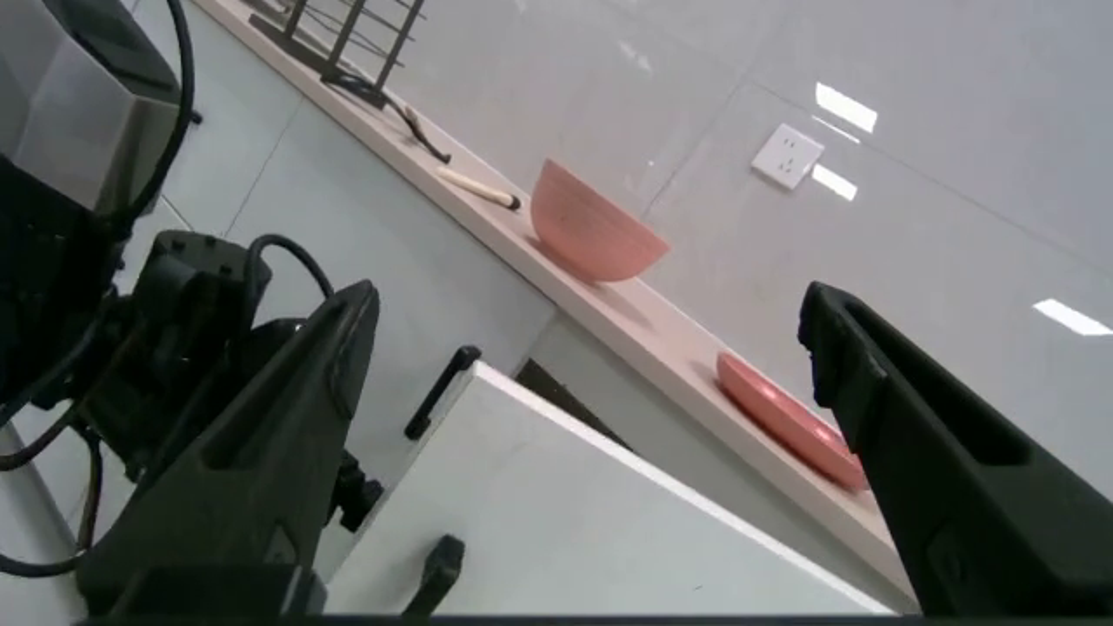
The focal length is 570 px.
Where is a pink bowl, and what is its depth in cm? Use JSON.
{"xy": [600, 244], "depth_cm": 48.6}
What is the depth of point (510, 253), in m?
0.46
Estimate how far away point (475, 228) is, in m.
0.48
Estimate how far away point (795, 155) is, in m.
0.92
